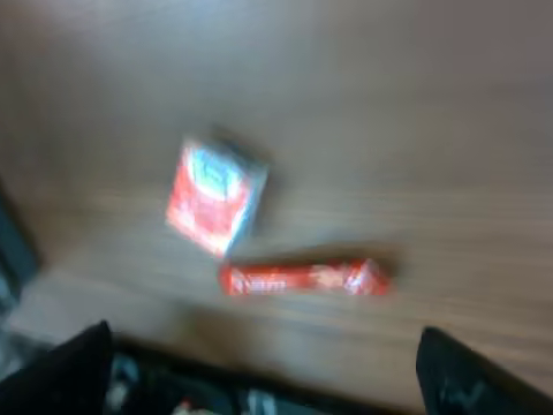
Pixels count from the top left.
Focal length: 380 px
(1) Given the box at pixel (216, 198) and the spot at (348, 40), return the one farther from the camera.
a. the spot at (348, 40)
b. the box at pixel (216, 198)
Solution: b
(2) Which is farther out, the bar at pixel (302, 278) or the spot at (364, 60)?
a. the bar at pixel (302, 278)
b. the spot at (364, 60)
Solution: a
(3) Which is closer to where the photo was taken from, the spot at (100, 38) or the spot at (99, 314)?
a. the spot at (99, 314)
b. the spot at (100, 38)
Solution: b
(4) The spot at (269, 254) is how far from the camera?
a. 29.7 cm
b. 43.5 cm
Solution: a
